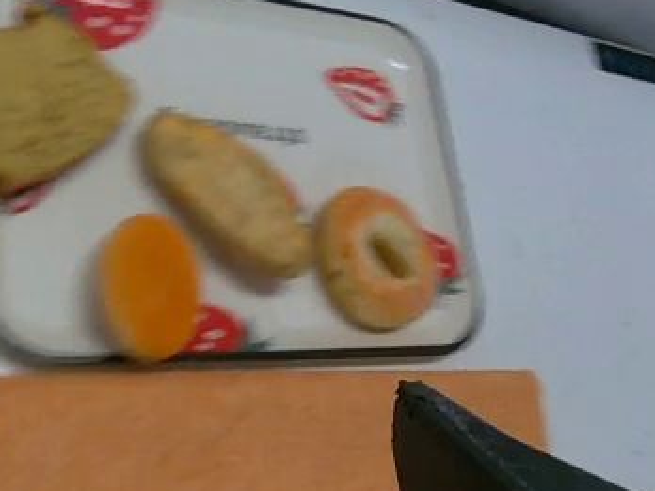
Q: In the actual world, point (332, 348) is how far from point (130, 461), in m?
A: Approx. 0.151 m
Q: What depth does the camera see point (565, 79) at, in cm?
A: Approx. 72.4 cm
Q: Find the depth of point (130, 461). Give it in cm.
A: Approx. 37.9 cm
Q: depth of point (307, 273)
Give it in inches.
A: Approx. 19.5 in
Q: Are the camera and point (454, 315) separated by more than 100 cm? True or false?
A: False
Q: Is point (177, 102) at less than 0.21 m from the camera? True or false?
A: False
